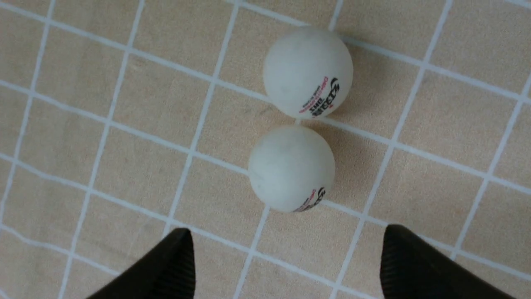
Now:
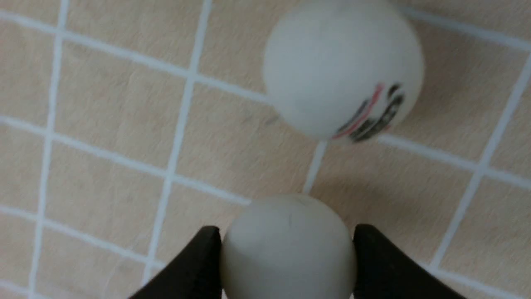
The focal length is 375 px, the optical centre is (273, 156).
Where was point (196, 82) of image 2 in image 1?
[216, 85]
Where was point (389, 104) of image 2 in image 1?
[331, 90]
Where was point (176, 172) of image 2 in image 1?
[196, 150]
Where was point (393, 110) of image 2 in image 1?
[333, 94]
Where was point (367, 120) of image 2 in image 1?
[319, 100]
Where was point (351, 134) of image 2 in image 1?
[310, 109]
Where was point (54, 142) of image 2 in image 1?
[111, 128]
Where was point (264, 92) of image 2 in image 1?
[260, 92]
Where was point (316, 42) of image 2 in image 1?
[291, 56]
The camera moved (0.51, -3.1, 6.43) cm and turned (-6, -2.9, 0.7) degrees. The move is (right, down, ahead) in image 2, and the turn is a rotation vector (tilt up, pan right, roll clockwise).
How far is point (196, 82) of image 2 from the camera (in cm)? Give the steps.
Same point in image 1: (216, 85)
Lens distortion: small
With the camera's turn undone = (216, 85) rotated by (6, 2.9, -0.7) degrees = (233, 45)
Parallax in x = 233 − 196 = 37 px
Pixels from centre = 233 − 273 = -40 px
Depth = (focal length × move right − pixels from centre × move ahead) ÷ parallax = (375 × 0.51 − (-40) × 6.43) ÷ 37 = (191.25 − (-257.2)) ÷ 37 = 448.45 ÷ 37 = 12.1 cm
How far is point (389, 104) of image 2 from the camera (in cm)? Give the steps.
Same point in image 1: (331, 90)
Lens distortion: small
With the camera's turn undone = (331, 90) rotated by (6, 2.9, -0.7) degrees = (351, 47)
Parallax in y = 47 − 104 = -57 px
Pixels from centre = 47 − 156 = -109 px
Depth = (focal length × move down − pixels from centre × move ahead) ÷ parallax = (375 × (-3.1) − (-109) × 6.43) ÷ (-57) = (-1162.5 − (-700.87)) ÷ (-57) = -461.63 ÷ (-57) = 8.1 cm
